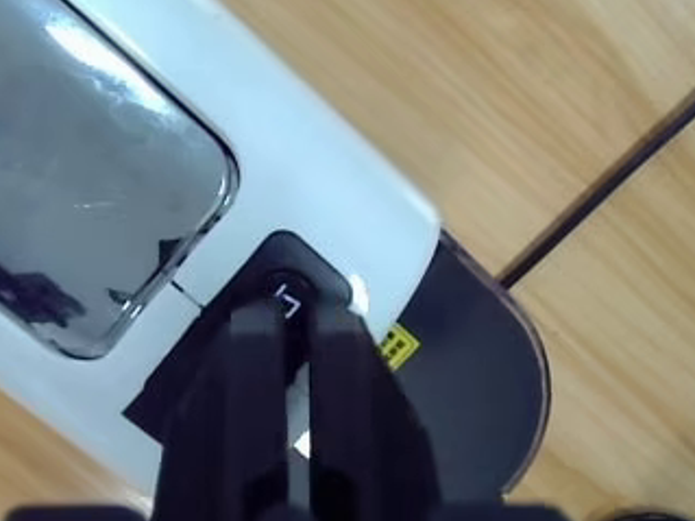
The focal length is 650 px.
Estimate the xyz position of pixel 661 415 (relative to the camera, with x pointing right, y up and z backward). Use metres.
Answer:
(0.178, -0.089, -0.379)

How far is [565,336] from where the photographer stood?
36.7cm

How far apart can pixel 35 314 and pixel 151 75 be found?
1.91 inches

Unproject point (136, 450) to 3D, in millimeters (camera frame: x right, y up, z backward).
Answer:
(-42, -38, -123)

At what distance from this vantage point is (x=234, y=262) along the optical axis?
11.6cm

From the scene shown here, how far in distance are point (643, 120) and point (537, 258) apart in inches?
3.54

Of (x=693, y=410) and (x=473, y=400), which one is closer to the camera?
(x=473, y=400)

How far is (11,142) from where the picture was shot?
11.4 cm

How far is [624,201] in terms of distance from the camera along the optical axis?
0.369 metres

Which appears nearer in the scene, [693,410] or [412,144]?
[412,144]

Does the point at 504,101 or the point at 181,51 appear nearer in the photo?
the point at 181,51

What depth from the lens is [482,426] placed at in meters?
0.183

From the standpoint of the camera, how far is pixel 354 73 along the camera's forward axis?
34.4cm

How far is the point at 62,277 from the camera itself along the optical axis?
0.381ft

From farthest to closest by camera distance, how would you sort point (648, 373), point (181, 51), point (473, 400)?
point (648, 373), point (473, 400), point (181, 51)

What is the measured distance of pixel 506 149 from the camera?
357 mm

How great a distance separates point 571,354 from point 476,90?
5.93 inches

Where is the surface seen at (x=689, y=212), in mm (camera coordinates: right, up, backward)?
(183, 24, -375)

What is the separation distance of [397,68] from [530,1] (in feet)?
0.244

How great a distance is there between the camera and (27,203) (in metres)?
0.115

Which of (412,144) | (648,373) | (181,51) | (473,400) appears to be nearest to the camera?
(181,51)

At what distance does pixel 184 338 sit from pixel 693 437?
36.2cm
